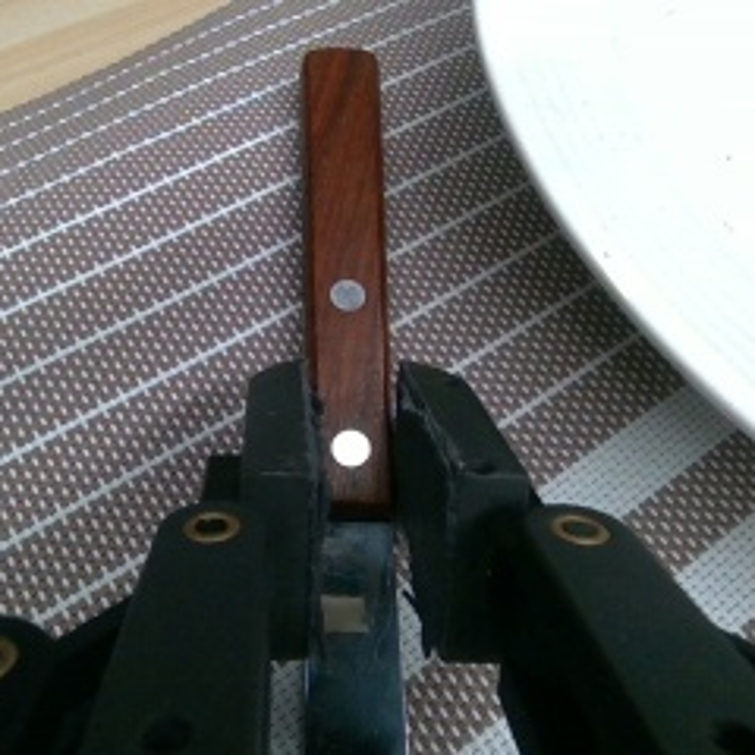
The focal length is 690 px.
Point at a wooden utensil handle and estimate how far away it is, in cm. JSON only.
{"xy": [341, 73], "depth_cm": 11.9}
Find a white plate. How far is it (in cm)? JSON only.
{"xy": [734, 130], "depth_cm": 13.8}
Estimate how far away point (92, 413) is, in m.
0.115
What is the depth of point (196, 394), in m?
0.117
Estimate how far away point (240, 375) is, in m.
0.119
